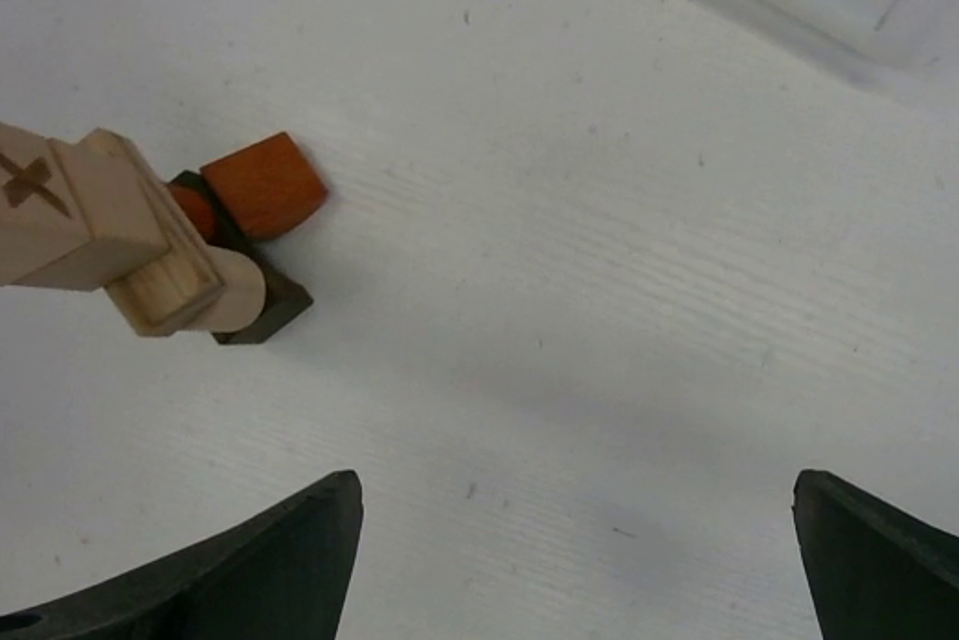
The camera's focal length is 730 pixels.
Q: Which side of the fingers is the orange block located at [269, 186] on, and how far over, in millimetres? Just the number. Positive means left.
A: +119
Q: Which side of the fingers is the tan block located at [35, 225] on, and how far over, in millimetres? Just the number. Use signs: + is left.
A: +130
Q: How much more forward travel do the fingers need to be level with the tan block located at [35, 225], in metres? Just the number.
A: 0.055
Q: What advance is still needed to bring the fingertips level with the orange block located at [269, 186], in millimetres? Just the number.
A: 148
